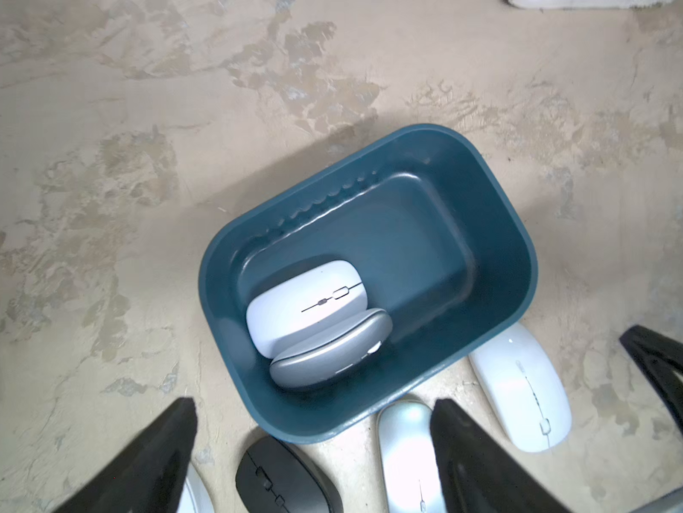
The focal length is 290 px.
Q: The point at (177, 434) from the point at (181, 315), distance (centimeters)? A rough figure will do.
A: 21 cm.
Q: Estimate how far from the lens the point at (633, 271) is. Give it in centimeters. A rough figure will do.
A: 31 cm.
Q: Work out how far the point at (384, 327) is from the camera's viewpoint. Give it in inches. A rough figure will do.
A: 10 in.
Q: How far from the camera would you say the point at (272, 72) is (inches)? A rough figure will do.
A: 11 in.
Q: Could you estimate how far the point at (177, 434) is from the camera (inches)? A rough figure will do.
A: 3 in.
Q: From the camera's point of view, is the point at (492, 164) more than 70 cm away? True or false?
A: False.
